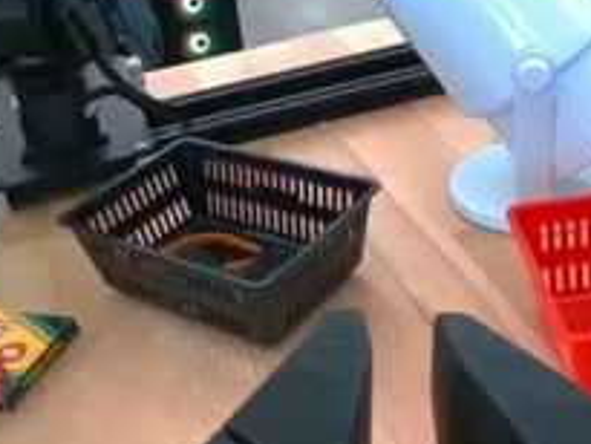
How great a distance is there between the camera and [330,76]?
759 millimetres

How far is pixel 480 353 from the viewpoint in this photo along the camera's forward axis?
9.2 cm

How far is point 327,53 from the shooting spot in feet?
2.671

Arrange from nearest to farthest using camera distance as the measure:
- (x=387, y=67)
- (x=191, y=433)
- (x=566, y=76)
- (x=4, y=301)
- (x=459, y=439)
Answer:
(x=459, y=439) < (x=191, y=433) < (x=566, y=76) < (x=4, y=301) < (x=387, y=67)

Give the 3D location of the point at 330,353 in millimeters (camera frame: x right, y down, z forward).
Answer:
(3, 13, 91)

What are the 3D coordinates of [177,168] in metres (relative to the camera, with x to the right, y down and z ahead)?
(-0.075, -0.035, 0.604)

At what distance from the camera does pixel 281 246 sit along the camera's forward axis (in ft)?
1.887

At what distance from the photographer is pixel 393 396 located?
0.455 meters

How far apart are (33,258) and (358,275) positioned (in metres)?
0.218

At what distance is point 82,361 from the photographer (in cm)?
51.3

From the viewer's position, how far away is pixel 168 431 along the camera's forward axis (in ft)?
1.497

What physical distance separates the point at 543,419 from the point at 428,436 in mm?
363

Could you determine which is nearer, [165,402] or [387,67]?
[165,402]

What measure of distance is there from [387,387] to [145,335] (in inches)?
5.71

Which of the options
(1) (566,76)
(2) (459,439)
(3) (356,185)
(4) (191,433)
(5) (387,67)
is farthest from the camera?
(5) (387,67)

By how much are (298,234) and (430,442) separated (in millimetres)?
183

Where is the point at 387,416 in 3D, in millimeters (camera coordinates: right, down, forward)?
(44, 91, 444)

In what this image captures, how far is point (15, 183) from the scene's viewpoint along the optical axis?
665 millimetres

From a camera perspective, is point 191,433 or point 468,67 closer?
point 191,433

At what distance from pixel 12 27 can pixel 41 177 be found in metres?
0.109

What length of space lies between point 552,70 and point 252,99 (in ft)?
1.016

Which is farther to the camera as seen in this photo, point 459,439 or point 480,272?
point 480,272

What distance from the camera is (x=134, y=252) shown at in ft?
1.693
